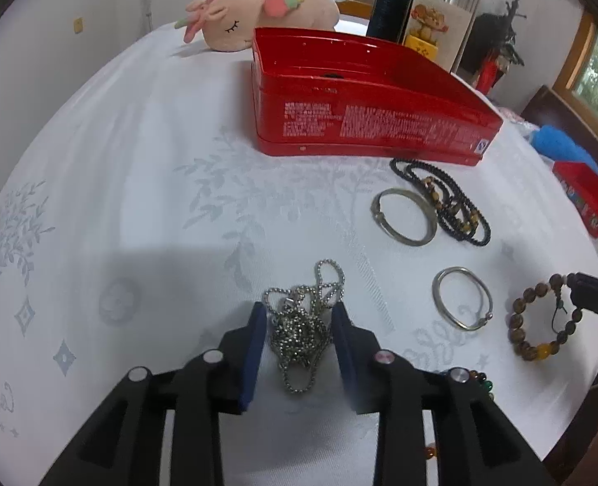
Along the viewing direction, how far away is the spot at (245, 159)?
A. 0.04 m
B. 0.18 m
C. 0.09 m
B
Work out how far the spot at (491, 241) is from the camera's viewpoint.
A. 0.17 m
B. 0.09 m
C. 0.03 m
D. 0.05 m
A
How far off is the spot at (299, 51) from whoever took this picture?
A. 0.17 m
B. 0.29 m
B
